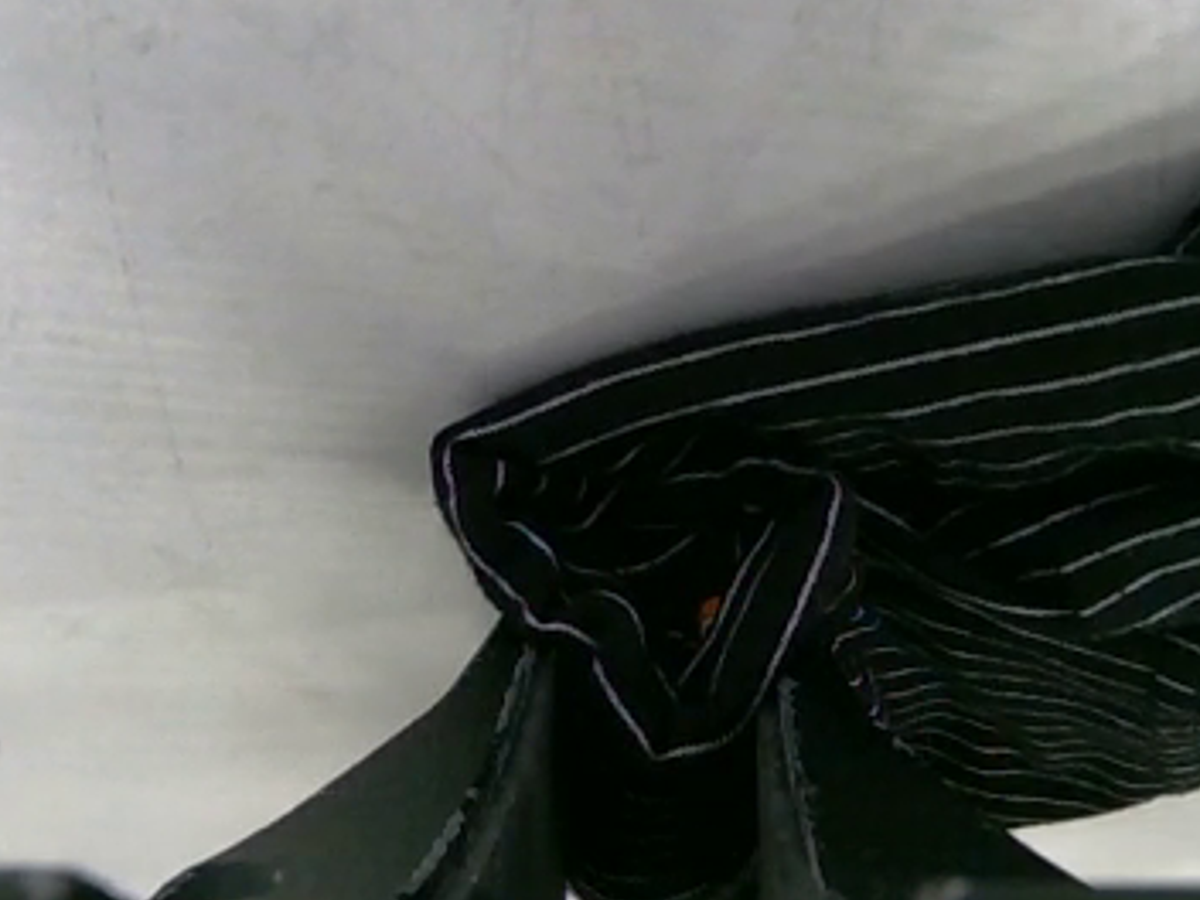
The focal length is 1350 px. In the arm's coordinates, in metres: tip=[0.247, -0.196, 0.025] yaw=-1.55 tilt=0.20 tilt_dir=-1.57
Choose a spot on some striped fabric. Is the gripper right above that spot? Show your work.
Striped fabric: pixel (1031, 506)
Going straight down, the gripper lands at: (681, 616)
Error right in the picture ≈ 0.038 m
Error up in the picture ≈ 0.012 m
Picture right, in the arm's axes = (cos(yaw), sin(yaw)) = (cos(-1.55), sin(-1.55)) = (0.021, -1.000)
Picture up, in the arm's axes = (-sin(yaw), cos(yaw)) = (1.000, 0.021)
Move = error right × picture right + error up × picture up = 0.038 × (0.021, -1.000) + 0.012 × (1.000, 0.021) = (0.013, -0.038) m
New position = tip + move = (0.247, -0.196) + (0.013, -0.038) = (0.260, -0.234) m
Length of the move = √(0.013² + (-0.038)²) = 0.040 m
Lined up (within 0.02 m)? 0.040 ≥ 0.02, so no
